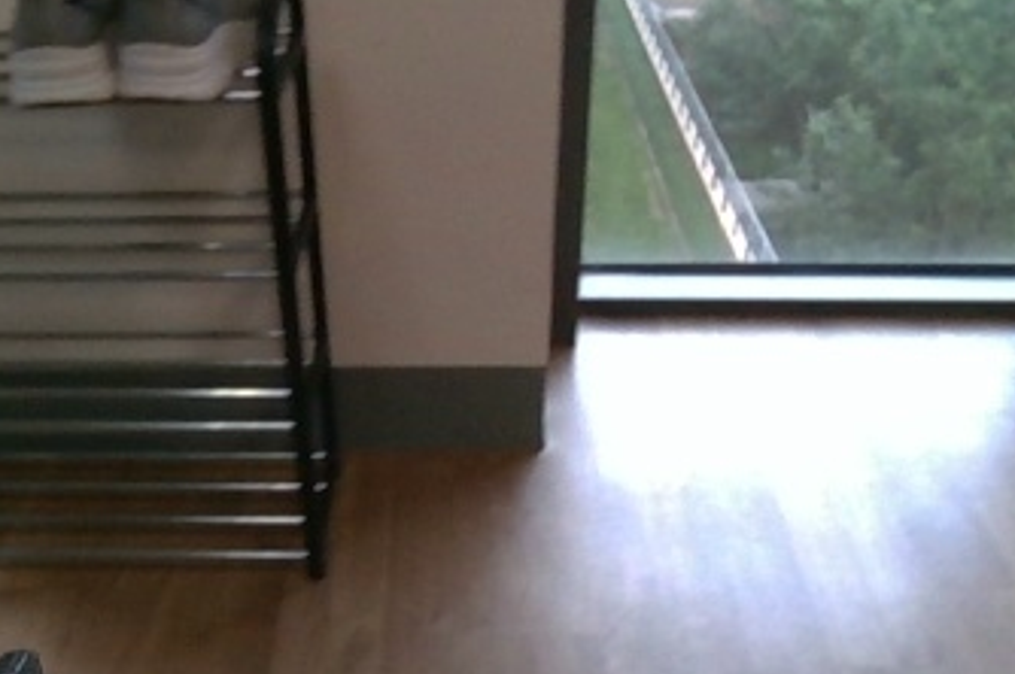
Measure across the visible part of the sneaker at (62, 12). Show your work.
True span ≈ 7.5 cm
Edge pixels: (16, 12), (113, 12)
Span in the image = 113 - 16 = 97 px
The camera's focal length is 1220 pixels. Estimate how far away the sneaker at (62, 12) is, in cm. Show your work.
Distance = focal length × true span / span in the image = 1220 × 7.5 / 97 = 94.3 cm
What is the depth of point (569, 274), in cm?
151.5
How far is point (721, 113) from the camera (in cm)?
152.1
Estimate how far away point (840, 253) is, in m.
1.624
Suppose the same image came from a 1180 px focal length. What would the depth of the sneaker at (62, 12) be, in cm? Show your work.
Distance = focal length × true span / span in the image = 1180 × 7.5 / 97 = 91.2 cm
